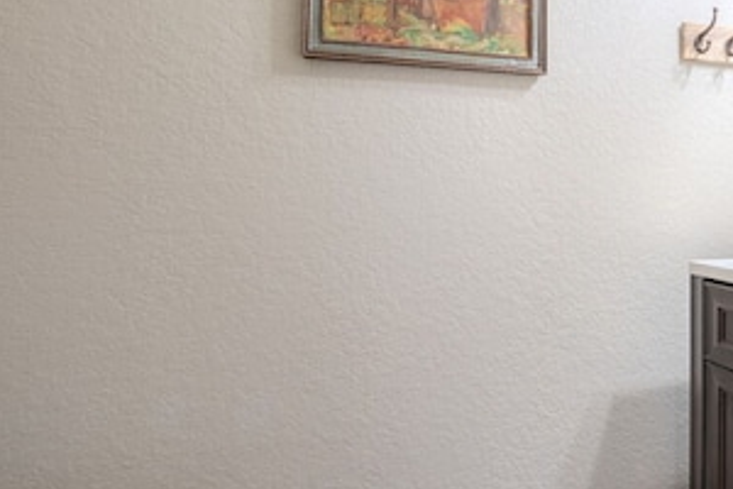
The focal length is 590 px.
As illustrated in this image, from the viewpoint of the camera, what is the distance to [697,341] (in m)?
1.23

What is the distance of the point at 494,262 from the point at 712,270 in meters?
0.49

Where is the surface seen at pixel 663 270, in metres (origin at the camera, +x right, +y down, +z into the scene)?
(0.78, 0.07, 1.42)

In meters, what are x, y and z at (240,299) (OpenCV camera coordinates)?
(-0.23, 0.10, 1.31)

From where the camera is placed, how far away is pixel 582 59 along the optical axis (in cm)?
134

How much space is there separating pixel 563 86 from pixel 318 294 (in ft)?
2.45

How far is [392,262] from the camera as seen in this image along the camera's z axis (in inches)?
52.8

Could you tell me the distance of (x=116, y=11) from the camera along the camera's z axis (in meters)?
1.24

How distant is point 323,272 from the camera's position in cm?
133

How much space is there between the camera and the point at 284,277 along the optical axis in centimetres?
132

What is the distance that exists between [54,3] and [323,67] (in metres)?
0.49

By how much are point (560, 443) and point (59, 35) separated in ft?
4.52

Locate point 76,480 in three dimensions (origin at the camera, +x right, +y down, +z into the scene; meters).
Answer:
(-0.51, 0.43, 1.32)

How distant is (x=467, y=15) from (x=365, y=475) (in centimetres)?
105

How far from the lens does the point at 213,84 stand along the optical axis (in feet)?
4.17

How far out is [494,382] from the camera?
1.39 m

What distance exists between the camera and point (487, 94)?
1.33 meters

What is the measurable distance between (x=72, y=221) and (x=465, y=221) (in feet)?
2.53
